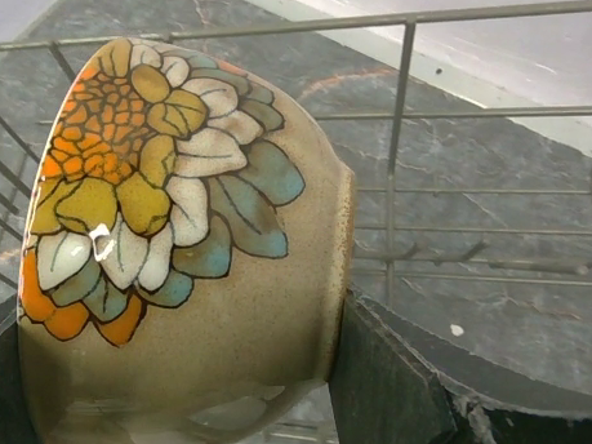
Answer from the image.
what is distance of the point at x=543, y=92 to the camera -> 42.6 centimeters
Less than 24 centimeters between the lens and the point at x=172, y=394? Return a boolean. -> true
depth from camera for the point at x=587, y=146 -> 40.0 centimeters
